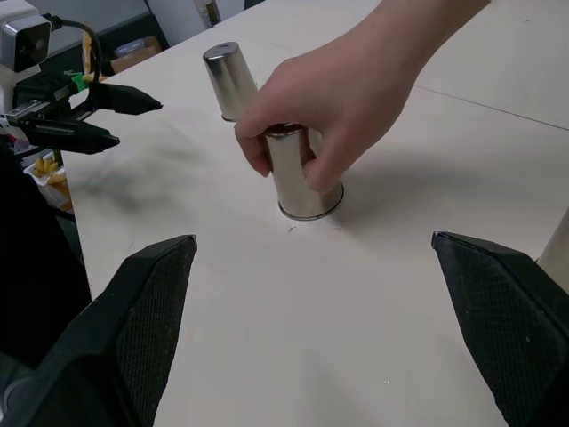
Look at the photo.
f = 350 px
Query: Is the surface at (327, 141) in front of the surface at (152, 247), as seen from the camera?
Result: Nope
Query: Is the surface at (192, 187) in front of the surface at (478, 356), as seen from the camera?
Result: Nope
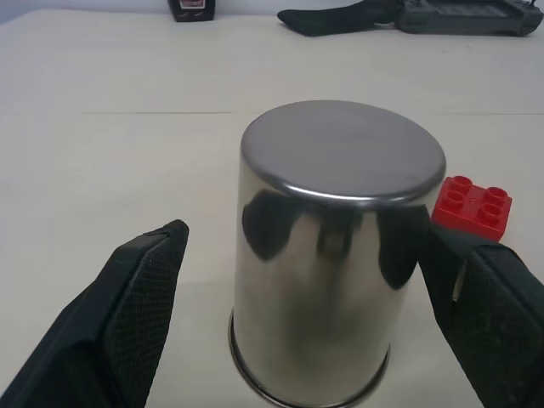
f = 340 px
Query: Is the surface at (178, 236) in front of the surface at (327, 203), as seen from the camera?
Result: Nope
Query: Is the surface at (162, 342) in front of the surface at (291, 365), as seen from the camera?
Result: Yep
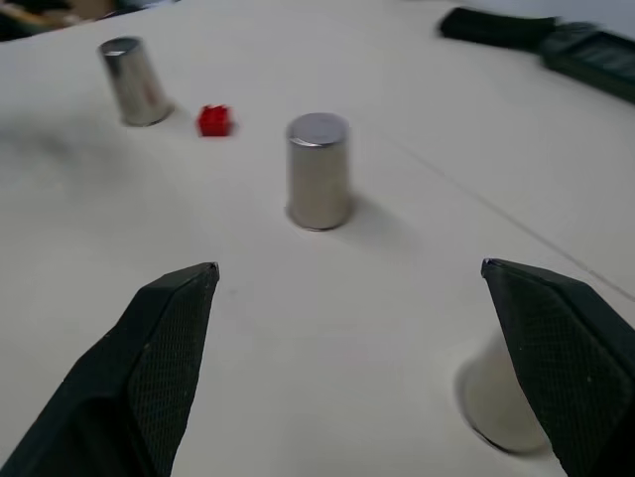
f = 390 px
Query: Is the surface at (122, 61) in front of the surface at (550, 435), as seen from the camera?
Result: Nope
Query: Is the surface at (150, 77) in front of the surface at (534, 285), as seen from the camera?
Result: Nope
